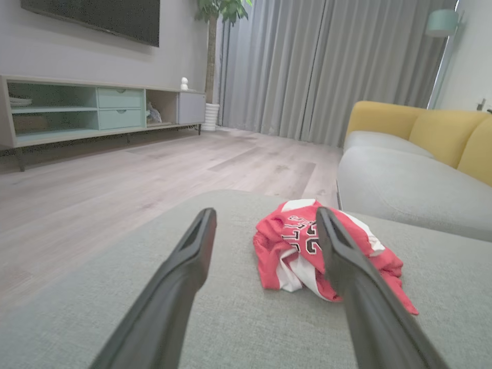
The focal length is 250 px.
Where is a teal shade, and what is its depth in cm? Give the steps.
Location: (440, 23)
Opposite edges: (427, 23), (458, 23)
Size in the image = 458 - 427 = 31 px
Physical size: about 29.5 cm
Distance from the camera = focal length * physical size / size in the image = 250 * 29.5 / 31 = 237.9 cm
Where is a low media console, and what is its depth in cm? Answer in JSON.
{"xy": [63, 109], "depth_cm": 150.6}
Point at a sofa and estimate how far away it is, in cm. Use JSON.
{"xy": [422, 190], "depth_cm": 76.1}
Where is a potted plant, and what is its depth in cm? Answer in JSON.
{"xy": [211, 61], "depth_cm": 311.0}
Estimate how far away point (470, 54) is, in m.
2.26
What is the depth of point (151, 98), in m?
2.55
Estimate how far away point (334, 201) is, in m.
1.60
